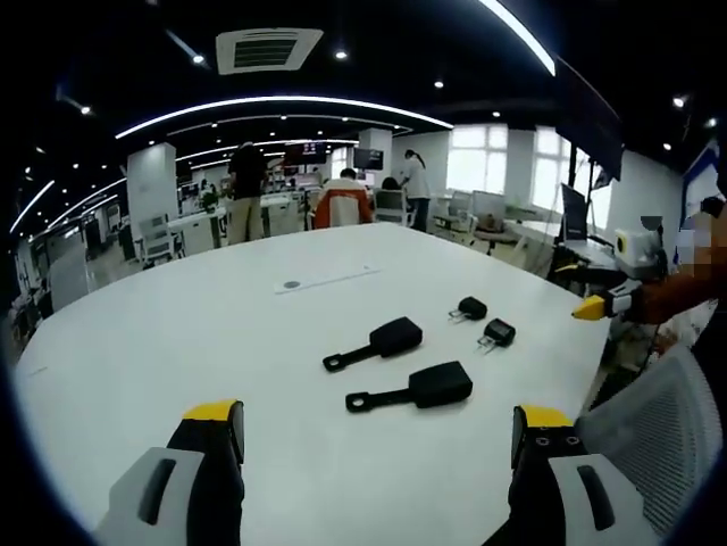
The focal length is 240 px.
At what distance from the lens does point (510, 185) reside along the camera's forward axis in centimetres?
384.8

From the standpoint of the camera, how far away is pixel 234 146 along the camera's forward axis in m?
4.676

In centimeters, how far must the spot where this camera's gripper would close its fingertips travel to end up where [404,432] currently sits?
16.0

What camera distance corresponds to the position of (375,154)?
4.964 meters

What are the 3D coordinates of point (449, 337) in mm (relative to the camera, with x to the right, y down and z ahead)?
(131, 73, 403)

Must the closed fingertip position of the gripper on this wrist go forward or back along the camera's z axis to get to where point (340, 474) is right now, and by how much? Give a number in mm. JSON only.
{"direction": "forward", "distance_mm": 75}

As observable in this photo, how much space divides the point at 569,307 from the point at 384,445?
0.598 m

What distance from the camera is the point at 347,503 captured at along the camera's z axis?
0.162 metres

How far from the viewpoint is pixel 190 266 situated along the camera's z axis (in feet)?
2.348

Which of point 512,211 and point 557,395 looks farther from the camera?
point 512,211

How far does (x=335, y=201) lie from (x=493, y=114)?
3872mm

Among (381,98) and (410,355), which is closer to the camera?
(410,355)

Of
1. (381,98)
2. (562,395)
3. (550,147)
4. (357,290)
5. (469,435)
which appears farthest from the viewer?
(381,98)

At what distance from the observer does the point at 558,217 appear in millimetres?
3144

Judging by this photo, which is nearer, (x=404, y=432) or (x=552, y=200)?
(x=404, y=432)

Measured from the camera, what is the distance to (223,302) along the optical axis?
0.489 metres

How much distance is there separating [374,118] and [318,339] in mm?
6089

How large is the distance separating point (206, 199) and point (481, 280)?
12.998ft

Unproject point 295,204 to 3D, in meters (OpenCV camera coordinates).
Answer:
(-1.244, -1.452, 3.512)

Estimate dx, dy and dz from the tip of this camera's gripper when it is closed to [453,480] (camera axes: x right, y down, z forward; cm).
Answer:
(7.7, 12.7, 6.5)

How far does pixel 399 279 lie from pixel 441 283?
10.9cm

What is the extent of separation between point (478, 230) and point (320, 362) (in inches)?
115.70

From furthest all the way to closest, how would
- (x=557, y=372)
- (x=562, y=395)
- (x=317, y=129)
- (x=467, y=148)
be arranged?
(x=317, y=129), (x=467, y=148), (x=557, y=372), (x=562, y=395)

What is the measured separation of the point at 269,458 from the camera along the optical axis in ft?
0.644

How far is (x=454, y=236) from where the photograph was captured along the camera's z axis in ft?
11.258

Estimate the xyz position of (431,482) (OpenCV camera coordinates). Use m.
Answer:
(0.056, 0.185, 0.181)

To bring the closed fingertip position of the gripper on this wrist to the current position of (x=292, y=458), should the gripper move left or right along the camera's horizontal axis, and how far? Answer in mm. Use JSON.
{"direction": "left", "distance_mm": 89}
